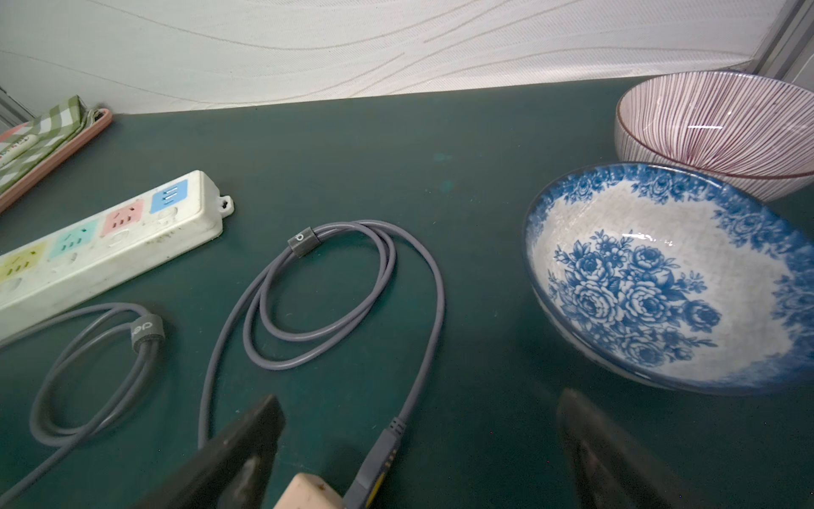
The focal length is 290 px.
Say whether I should move up or down, in my camera's view, to point at the charger at (308,493).
A) up
B) down
Answer: B
Operator check: the charger at (308,493) left or right of TCP?
A) right
B) left
Answer: B
Camera-to-charger at (308,493) range?
A) 12.3 centimetres
B) 3.1 centimetres
C) 6.2 centimetres
D) 1.6 centimetres
Answer: A
